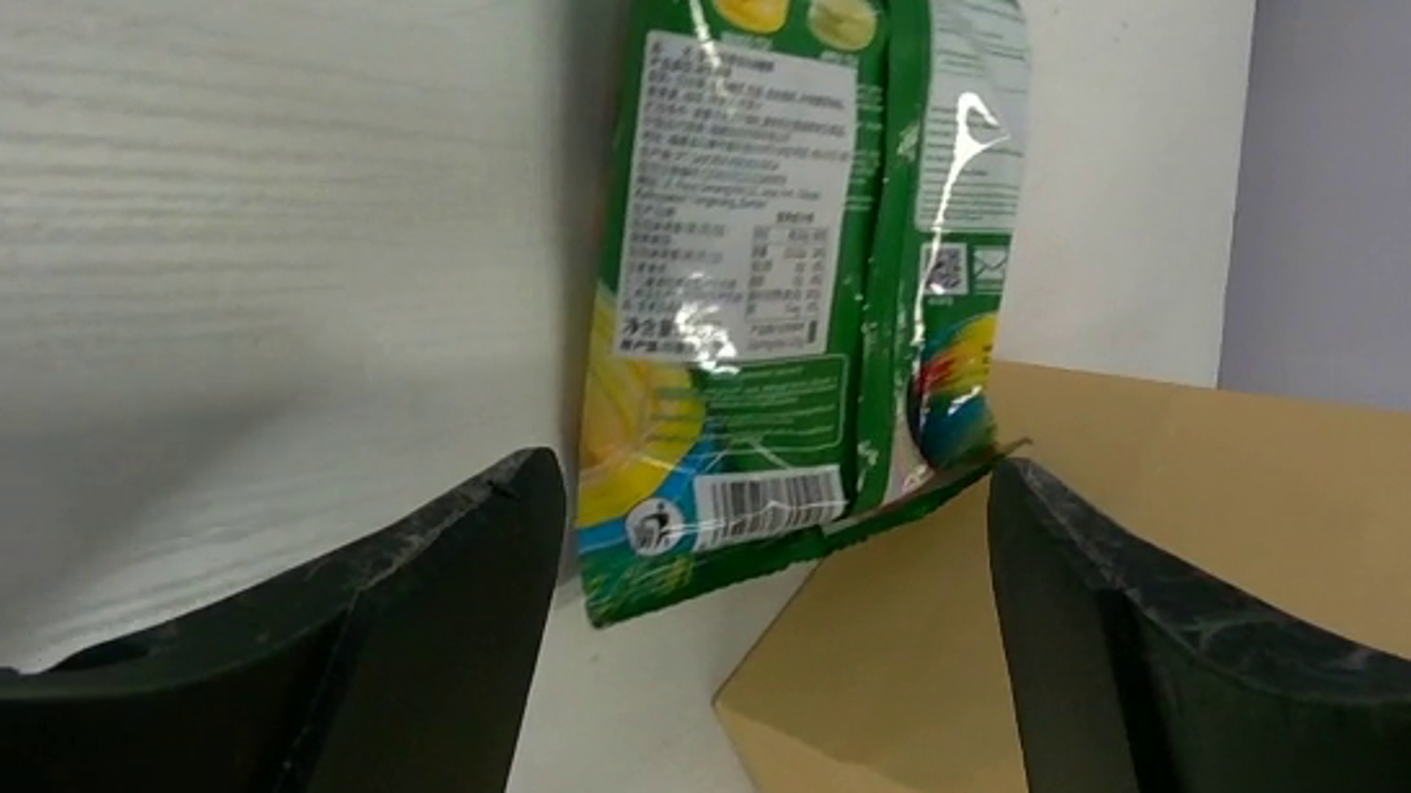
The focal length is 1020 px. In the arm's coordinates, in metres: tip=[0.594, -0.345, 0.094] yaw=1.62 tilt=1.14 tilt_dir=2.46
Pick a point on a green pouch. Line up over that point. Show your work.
Green pouch: at (823, 104)
Where the gripper would land: (490, 422)
Gap right in the image ≈ 0.055 m
Gap up in the image ≈ 0.059 m
Image right, in the arm's axes = (cos(yaw), sin(yaw)) = (cos(1.62), sin(1.62)) = (-0.049, 0.999)
Image up, in the arm's axes = (-sin(yaw), cos(yaw)) = (-0.999, -0.049)
Move = gap right × image right + gap up × image up = 0.055 × (-0.049, 0.999) + 0.059 × (-0.999, -0.049) = (-0.062, 0.052) m
Target = tip + move = (0.594, -0.345) + (-0.062, 0.052) = (0.532, -0.293) m
Distance to move = √((-0.062)² + 0.052²) = 0.081 m
Already lined up (within 0.02 m)? 0.081 ≥ 0.02, so no
